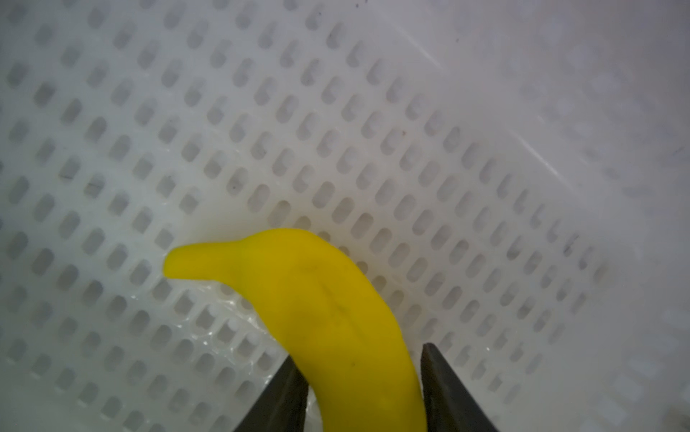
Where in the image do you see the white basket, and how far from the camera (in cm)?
(411, 130), 9.4 cm

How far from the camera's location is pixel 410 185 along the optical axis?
0.317 ft

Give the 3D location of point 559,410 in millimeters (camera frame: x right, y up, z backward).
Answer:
(94, -84, -112)

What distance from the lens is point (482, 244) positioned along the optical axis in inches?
4.03

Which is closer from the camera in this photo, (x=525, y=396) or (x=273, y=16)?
(x=273, y=16)

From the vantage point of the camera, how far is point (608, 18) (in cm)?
9.3

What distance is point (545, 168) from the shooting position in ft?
0.327

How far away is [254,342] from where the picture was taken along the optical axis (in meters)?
0.097

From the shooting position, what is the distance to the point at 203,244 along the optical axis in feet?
0.292

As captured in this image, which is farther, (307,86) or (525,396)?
(525,396)

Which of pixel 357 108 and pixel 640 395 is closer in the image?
pixel 357 108

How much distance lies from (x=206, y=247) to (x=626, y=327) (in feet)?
0.603

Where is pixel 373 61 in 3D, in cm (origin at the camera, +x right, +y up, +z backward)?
(0.6, 5.4, -9.0)

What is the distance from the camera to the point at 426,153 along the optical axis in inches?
3.77

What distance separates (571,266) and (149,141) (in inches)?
6.89

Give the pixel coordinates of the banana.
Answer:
[318, 299]

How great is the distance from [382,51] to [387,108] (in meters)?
0.019

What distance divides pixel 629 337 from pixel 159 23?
0.744 ft

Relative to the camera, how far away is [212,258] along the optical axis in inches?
3.32
